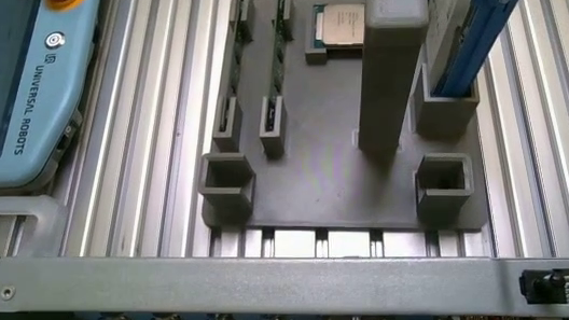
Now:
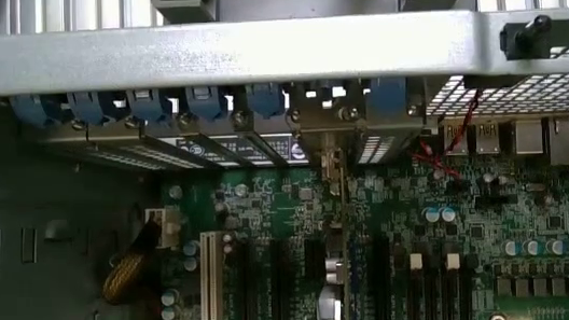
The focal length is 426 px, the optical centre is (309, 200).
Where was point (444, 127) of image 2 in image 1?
[466, 317]
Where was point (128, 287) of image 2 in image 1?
out of view
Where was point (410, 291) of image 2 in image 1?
out of view
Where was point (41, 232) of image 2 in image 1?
out of view
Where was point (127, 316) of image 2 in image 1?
out of view
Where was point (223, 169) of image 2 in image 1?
out of view
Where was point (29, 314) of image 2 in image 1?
out of view
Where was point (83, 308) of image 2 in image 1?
out of view
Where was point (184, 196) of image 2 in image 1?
out of view
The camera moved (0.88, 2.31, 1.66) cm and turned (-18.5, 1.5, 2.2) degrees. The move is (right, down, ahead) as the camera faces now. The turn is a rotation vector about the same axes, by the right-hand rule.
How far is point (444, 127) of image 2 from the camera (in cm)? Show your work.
Same point in image 1: (466, 317)
Lens distortion: small
With the camera's turn undone = (466, 317) rotated by (18.5, -1.5, -2.2) degrees = (450, 171)
Shift in y = 171 - 127 = 44 px
Pixels from centre = 171 - 200 = -29 px
Depth = (focal length · move down - pixels from centre · move ahead) / shift = (426 · 2.31 - (-29) · 1.66) / 44 = (984.06 - (-48.14)) / 44 = 1032.2 / 44 = 23.5 cm
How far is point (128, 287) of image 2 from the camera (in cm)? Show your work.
Same point in image 1: out of view, so can't triangulate
Estimated depth ≈ 20.1 cm
